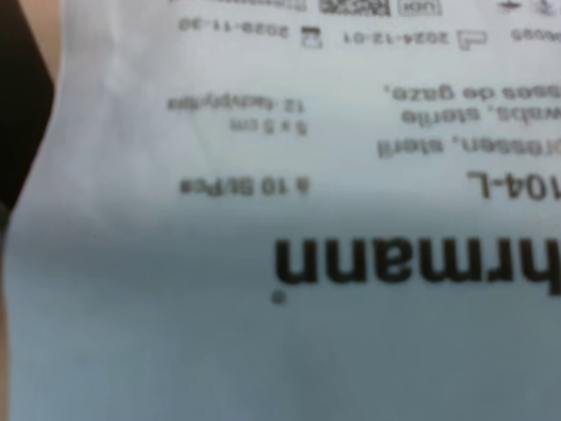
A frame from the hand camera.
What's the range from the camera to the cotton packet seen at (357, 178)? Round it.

8 cm.

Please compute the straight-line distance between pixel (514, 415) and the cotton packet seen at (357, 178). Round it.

3 cm.

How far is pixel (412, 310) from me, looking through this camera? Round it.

8 cm.

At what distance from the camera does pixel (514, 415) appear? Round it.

8 cm.

